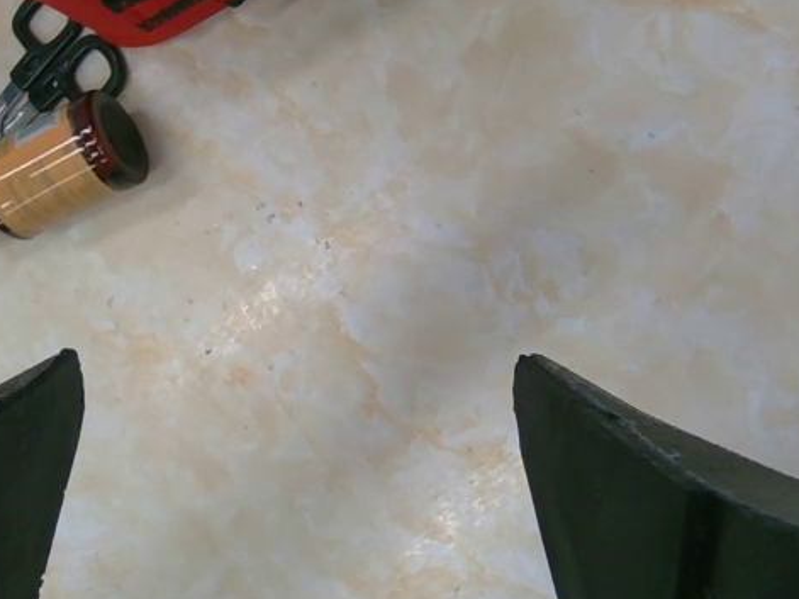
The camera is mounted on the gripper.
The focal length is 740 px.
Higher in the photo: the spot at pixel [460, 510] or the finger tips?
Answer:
The finger tips
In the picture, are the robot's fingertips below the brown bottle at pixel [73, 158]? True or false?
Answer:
True
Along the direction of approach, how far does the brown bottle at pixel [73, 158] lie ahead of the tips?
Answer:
5.9 in
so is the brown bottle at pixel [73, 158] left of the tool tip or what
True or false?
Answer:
True
